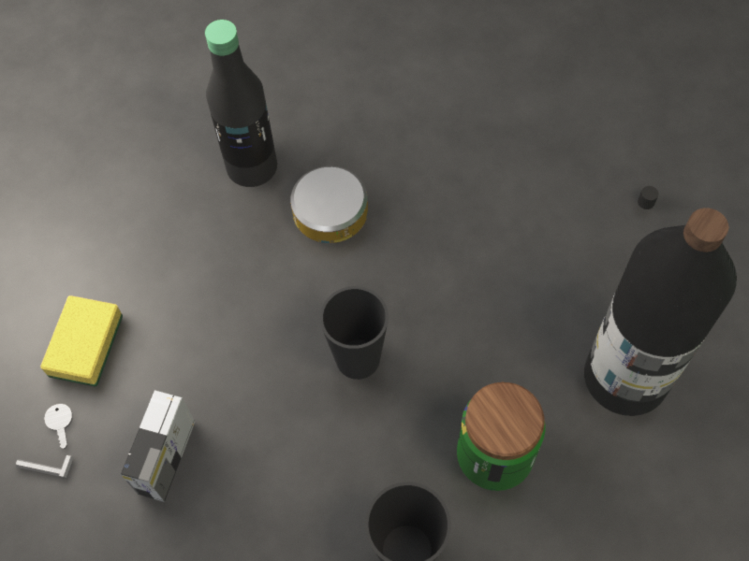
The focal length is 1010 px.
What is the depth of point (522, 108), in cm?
120.6
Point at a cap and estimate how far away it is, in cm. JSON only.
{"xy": [648, 197], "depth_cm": 112.3}
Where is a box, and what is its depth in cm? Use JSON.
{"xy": [158, 446], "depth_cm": 95.0}
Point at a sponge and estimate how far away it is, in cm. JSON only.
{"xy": [81, 340], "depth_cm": 105.0}
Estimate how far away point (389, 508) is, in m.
0.92
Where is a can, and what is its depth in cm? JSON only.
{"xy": [330, 204], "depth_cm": 111.0}
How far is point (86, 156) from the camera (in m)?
1.19
